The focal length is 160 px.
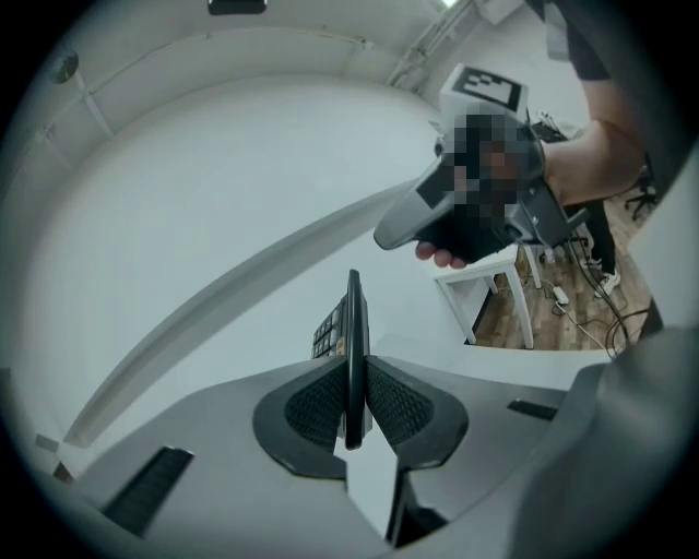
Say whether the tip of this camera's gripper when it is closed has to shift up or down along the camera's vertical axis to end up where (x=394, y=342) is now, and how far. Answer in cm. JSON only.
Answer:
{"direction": "down", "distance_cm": 24.7}

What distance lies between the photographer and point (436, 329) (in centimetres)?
104.9

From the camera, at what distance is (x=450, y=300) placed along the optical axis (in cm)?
111.0

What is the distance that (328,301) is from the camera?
77.3 centimetres

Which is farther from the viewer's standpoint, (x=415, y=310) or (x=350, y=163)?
(x=415, y=310)

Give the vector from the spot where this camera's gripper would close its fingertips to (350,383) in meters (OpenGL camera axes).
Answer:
(-0.009, -0.015, 0.013)

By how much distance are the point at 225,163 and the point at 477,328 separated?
2.085 meters

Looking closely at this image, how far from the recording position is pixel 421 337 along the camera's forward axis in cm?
98.2

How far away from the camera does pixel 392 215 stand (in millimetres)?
128

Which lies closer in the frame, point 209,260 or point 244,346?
point 209,260

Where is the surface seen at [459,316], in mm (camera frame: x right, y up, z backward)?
(836, -294, -1134)

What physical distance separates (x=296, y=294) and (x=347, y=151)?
833 millimetres

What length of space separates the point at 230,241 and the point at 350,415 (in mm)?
643

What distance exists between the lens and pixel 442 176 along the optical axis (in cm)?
9.8

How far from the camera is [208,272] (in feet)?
1.521

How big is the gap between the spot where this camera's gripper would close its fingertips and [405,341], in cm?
66.0

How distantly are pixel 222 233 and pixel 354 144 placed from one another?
873mm

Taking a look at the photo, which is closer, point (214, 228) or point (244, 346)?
point (214, 228)

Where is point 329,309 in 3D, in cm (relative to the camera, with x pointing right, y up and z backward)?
(-10.6, -14.8, -77.0)

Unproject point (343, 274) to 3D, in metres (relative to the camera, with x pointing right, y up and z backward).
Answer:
(-0.040, 0.019, -0.820)

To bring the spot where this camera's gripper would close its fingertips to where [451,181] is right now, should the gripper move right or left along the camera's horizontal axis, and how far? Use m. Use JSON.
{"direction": "right", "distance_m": 0.063}

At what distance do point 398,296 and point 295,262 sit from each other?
1.953 ft

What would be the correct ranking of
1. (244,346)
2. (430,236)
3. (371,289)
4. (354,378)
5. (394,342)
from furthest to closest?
(371,289) → (394,342) → (244,346) → (430,236) → (354,378)

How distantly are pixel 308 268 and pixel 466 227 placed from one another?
69.7 cm

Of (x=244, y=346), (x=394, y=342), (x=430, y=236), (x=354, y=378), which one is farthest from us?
(x=394, y=342)

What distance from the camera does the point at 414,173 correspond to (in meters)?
1.024

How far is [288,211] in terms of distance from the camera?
2.015 feet
